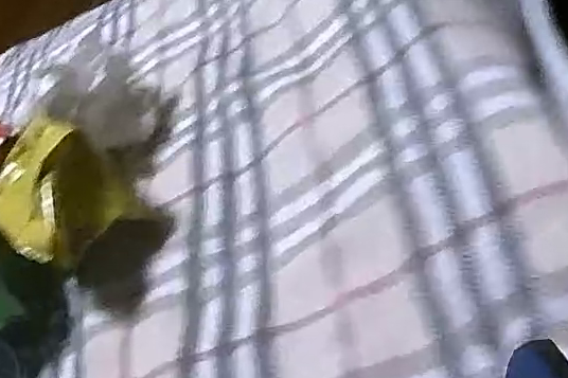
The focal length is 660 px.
Measured across, the yellow wrapper at (x=57, y=192) comes to 4.8 centimeters.
